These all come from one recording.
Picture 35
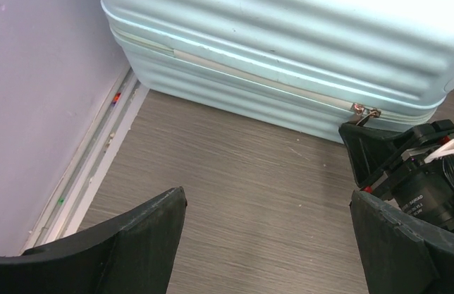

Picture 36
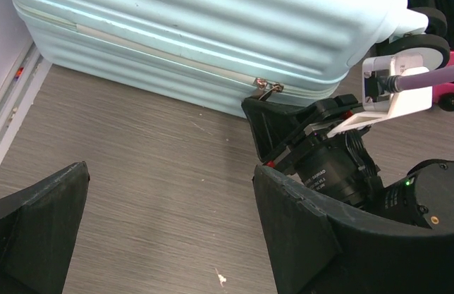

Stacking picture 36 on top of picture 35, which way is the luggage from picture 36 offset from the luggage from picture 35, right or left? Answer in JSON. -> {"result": "left"}
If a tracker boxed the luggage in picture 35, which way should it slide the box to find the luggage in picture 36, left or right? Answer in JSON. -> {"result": "left"}
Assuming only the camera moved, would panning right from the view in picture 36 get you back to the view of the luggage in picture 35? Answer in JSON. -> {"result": "no"}
